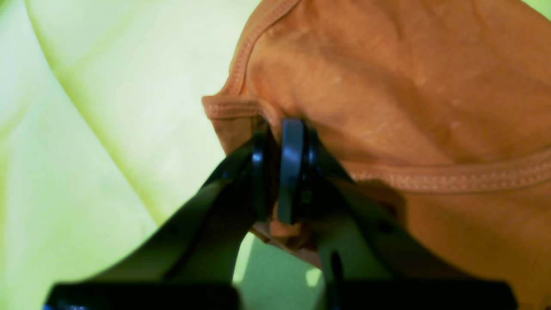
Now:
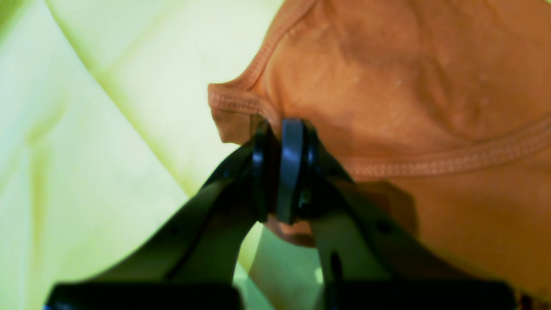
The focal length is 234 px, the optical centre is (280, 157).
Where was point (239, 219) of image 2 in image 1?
on the gripper
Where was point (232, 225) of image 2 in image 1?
on the gripper
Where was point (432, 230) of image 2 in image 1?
hidden
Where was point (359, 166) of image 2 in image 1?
hidden
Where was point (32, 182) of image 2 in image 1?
out of view
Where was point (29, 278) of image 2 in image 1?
out of view
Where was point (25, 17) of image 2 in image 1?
out of view
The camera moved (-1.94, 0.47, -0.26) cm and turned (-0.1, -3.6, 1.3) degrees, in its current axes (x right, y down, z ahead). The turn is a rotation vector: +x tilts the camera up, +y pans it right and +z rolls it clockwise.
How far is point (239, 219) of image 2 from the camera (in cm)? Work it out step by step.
Same point in image 1: it moves with the camera, so can't triangulate
Depth by eye: about 9.1 cm
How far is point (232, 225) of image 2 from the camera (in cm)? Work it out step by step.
Same point in image 1: it moves with the camera, so can't triangulate
Depth by eye: about 8.6 cm
